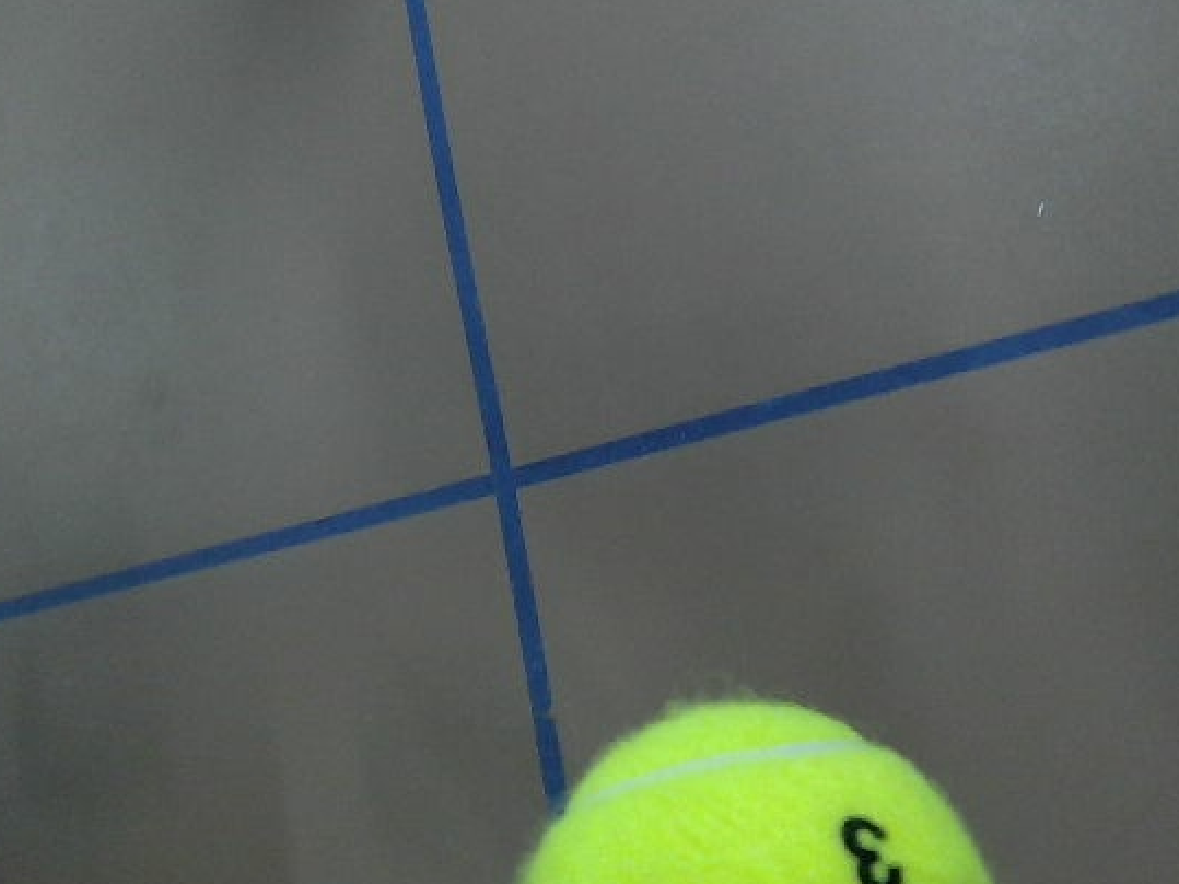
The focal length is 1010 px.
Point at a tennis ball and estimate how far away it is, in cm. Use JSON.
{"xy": [740, 815], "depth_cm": 12.2}
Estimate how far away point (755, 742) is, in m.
0.13
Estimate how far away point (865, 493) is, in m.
0.41
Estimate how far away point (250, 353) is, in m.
0.50
